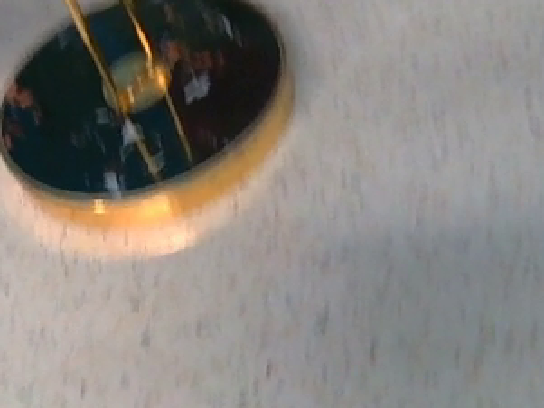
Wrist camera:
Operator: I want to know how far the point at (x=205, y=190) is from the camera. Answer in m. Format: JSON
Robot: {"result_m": 0.322}
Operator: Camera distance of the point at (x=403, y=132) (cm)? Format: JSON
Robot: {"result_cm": 33.3}
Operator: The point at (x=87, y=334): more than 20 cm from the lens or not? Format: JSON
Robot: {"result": true}
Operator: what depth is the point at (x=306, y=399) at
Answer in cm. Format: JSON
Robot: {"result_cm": 26.8}
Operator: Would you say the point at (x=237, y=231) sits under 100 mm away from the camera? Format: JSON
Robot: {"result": false}
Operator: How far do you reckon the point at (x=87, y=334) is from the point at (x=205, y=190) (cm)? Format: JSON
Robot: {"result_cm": 8.2}
